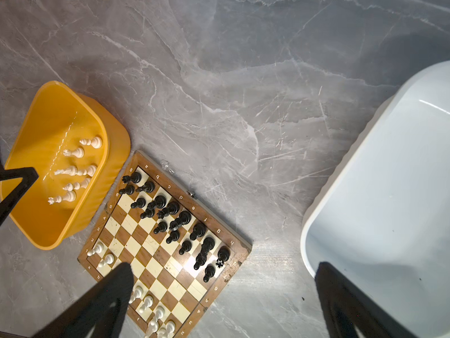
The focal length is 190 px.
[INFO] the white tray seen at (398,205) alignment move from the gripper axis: right by 0.223 metres; down by 0.064 metres
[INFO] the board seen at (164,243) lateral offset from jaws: left by 0.094 metres
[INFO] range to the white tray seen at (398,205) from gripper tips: 0.265 metres
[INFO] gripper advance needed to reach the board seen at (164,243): 0.164 metres
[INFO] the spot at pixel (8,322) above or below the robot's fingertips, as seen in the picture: below
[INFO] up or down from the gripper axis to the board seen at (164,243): down
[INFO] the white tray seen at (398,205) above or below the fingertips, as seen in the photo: above
